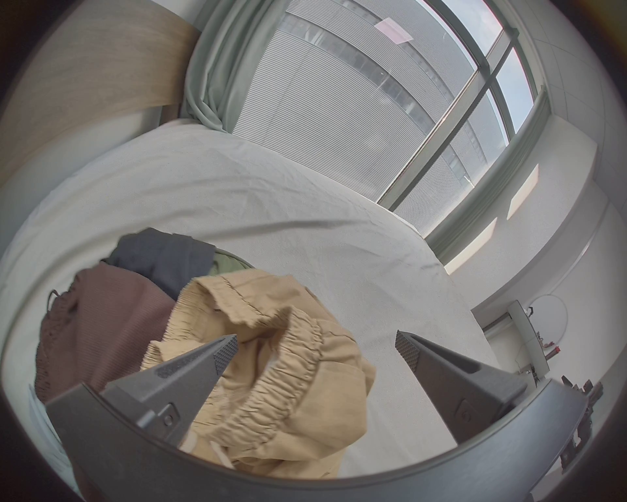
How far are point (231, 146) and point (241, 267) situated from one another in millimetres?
669

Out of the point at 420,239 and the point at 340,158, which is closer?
the point at 340,158

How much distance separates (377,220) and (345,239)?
0.474 metres

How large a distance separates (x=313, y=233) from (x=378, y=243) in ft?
1.112

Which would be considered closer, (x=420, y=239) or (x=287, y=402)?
(x=287, y=402)

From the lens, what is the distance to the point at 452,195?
1.359 metres

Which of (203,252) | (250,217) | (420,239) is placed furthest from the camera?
(420,239)

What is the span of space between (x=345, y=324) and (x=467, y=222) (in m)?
2.075

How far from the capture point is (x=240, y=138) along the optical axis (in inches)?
30.70

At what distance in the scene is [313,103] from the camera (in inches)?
32.24

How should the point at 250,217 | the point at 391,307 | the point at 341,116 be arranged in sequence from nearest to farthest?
the point at 250,217
the point at 391,307
the point at 341,116

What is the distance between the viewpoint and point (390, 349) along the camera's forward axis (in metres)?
0.318

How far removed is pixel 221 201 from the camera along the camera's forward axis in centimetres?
35.5

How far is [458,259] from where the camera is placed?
1666 mm

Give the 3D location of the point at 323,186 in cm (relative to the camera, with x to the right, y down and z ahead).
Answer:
(5.1, -33.6, 84.0)

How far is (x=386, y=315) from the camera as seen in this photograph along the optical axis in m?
0.386

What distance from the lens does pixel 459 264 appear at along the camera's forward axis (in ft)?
5.366

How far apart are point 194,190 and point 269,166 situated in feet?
1.317

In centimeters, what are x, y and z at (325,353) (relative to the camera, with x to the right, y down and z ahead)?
(0.9, 7.0, 10.6)

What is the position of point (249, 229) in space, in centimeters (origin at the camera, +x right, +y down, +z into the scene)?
(-13.4, -4.7, 34.5)

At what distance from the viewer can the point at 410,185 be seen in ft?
3.981

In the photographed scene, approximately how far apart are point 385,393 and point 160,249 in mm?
422
